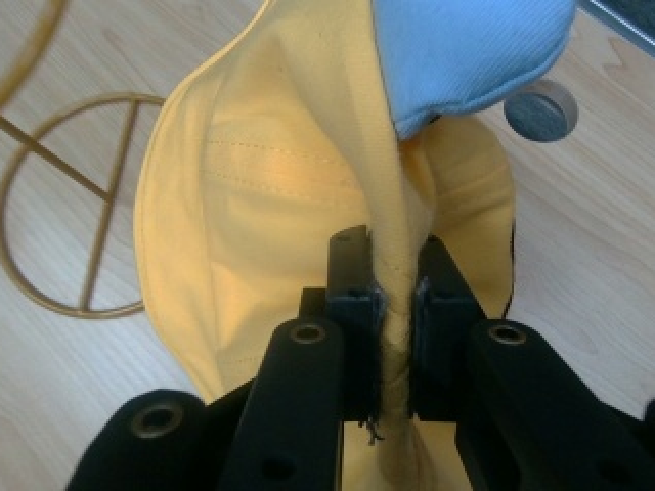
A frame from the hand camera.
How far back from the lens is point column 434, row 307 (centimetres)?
I'd say 7.7 centimetres.
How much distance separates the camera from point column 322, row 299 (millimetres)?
91 millimetres, roughly.
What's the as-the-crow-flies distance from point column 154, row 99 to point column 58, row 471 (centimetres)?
About 24.6 centimetres apart.
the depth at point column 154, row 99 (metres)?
Close to 0.319 metres.
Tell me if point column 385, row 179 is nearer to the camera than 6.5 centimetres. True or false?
False
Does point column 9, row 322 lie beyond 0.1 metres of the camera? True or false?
True
